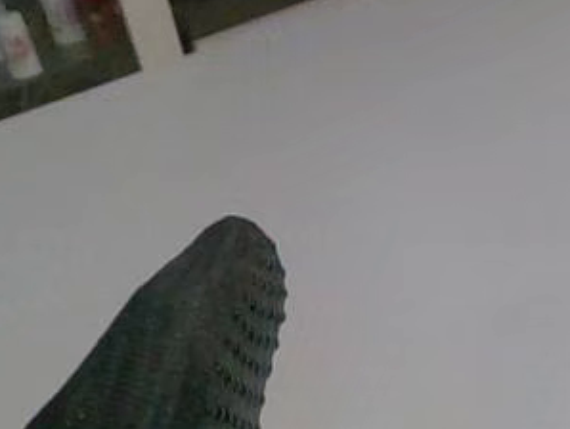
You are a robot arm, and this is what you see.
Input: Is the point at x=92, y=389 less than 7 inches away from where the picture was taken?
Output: yes
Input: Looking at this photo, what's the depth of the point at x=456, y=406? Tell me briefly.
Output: Approximately 9.8 inches.
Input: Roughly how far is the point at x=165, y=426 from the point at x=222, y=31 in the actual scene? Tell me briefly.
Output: About 40.8 inches apart.
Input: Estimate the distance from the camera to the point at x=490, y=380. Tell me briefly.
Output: About 10.0 inches from the camera.
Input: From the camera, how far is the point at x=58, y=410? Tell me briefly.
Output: Close to 2.8 inches.
